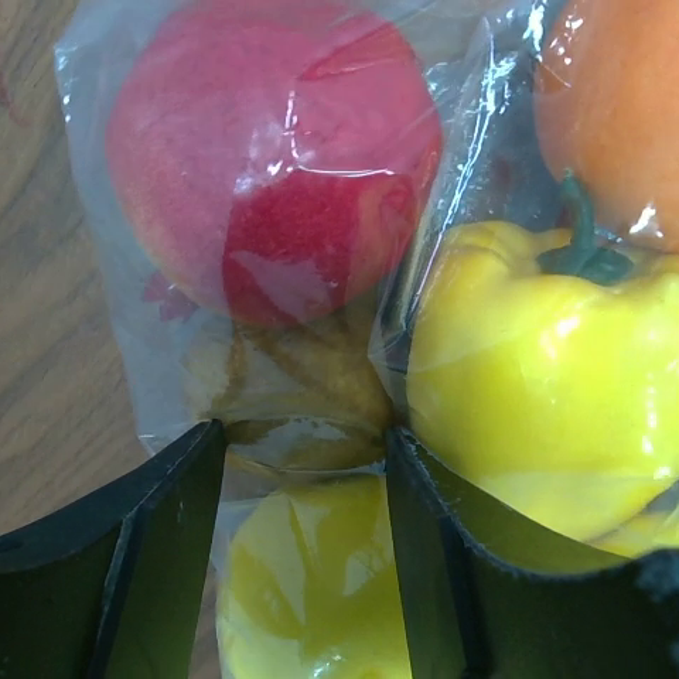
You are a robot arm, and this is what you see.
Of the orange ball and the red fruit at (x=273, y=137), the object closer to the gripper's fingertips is the red fruit.
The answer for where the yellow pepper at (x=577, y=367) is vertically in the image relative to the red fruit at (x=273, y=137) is down.
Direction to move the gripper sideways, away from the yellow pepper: left.
